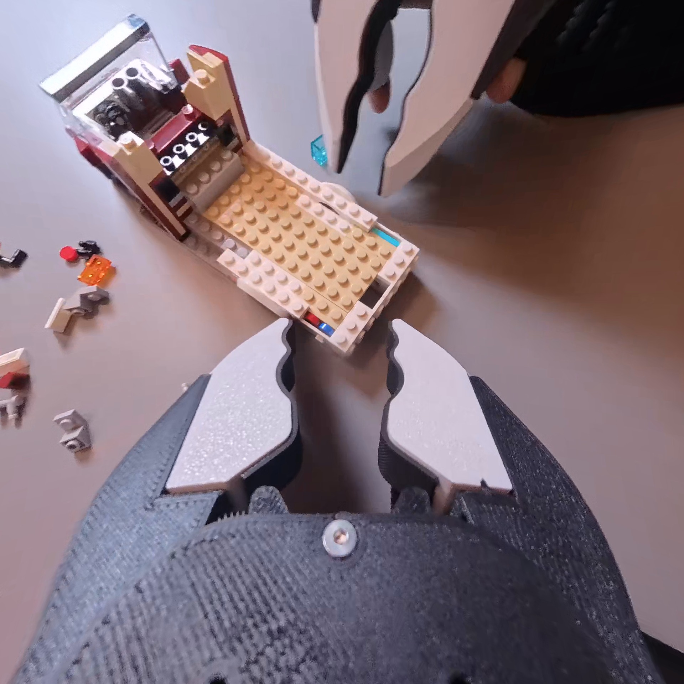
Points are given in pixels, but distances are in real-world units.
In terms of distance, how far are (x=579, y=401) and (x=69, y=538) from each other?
247mm

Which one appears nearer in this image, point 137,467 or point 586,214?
point 137,467

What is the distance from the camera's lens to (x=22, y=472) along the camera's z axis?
131 mm

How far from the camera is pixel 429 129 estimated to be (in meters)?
0.125

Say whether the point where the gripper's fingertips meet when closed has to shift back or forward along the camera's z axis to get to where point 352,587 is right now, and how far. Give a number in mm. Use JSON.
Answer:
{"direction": "back", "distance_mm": 100}

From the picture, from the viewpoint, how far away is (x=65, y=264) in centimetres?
15.5

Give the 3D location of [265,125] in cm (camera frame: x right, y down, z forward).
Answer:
(-4.8, -13.6, 18.1)

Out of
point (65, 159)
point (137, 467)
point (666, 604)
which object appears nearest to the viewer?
point (137, 467)

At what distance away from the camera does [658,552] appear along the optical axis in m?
0.131

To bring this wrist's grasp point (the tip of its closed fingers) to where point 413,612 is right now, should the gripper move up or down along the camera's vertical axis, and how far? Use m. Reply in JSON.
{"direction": "down", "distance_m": 0.048}

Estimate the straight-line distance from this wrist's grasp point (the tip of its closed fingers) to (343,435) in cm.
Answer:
5.5

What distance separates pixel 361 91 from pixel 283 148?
6.2cm

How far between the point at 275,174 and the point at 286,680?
174mm

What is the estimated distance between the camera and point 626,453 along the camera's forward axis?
5.54 inches

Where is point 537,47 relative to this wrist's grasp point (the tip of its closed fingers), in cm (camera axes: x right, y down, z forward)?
(12.1, -17.2, 3.2)

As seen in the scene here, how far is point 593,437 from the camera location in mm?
142

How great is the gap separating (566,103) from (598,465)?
0.706ft

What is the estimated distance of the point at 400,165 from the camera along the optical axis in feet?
0.456

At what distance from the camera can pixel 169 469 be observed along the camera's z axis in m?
0.064

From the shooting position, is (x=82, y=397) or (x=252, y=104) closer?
(x=82, y=397)

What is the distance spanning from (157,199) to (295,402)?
111mm

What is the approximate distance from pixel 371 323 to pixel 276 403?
0.068 metres

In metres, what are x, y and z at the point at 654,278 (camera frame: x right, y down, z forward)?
(0.178, -0.036, 0.163)

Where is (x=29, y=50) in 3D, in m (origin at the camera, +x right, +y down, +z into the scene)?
(-0.205, -0.192, 0.189)

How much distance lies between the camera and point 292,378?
109 mm

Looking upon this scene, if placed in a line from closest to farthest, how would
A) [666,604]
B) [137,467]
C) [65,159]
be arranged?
1. [137,467]
2. [666,604]
3. [65,159]

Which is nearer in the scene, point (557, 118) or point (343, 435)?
point (343, 435)
